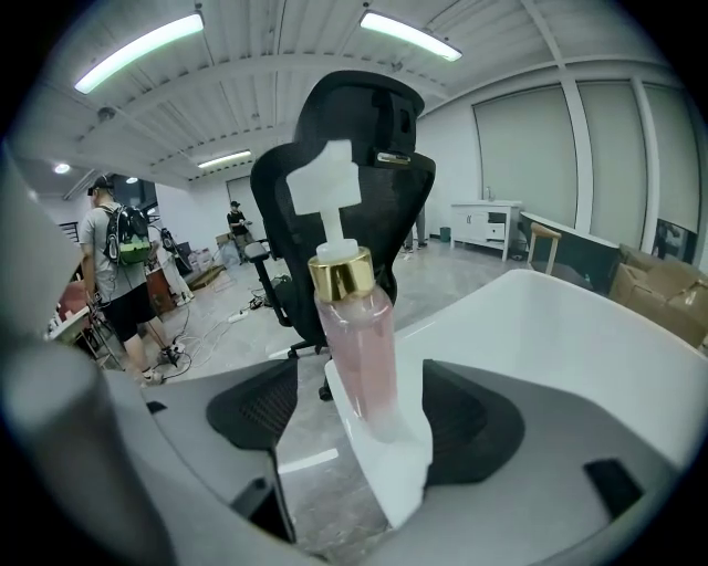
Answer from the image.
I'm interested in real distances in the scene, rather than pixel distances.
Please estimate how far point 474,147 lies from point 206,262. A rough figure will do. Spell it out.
Six hundred thirty-four centimetres.
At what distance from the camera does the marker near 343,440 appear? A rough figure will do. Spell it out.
Not found.
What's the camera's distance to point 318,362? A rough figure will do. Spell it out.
Ninety-five centimetres.
